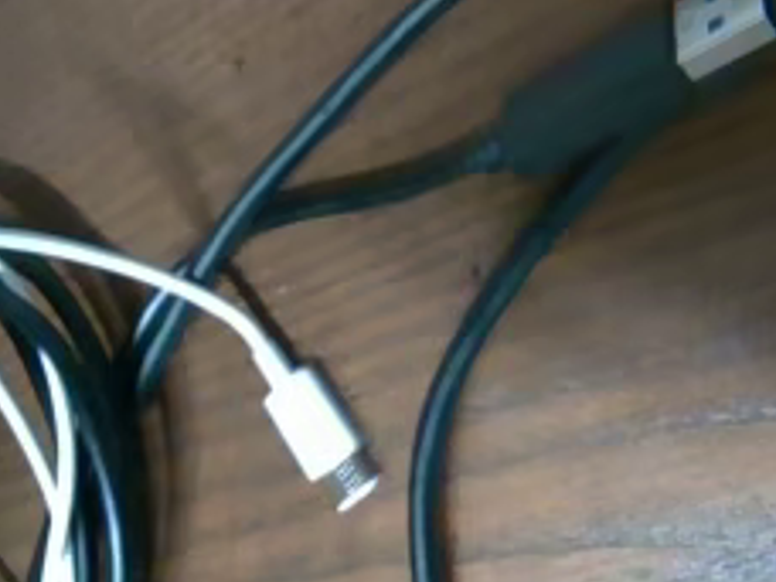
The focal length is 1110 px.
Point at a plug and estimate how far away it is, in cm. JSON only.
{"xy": [318, 427], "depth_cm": 18.8}
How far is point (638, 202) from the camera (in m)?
0.158
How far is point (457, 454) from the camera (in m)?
0.177
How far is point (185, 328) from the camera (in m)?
0.204
